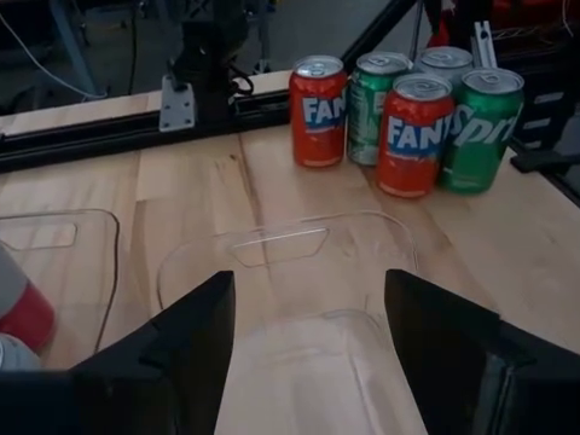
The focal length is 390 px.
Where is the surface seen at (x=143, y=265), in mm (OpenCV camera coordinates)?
(-152, 49, 397)

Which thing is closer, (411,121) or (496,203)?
(411,121)

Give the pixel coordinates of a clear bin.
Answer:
[279,261]

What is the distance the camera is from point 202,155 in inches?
21.01

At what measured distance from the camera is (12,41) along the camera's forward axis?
2.459 metres

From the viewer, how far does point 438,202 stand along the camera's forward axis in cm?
44.3

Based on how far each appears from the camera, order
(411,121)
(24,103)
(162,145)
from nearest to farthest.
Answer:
(411,121) < (162,145) < (24,103)

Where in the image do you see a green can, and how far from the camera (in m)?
(483, 127), 0.384 m

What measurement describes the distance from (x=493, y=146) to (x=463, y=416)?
38.5 cm

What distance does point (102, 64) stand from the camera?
2.825 metres

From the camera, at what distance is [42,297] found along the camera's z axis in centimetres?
33.5

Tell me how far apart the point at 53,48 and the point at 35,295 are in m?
3.144

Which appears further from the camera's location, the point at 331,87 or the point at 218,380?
the point at 331,87

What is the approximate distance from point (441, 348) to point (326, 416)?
0.779 ft

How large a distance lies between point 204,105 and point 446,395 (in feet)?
1.713

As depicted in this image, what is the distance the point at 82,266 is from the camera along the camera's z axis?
0.399m

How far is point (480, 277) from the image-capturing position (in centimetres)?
36.8

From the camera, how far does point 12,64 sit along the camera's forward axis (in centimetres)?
303.1

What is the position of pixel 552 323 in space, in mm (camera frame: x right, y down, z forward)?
(216, 87, 331)
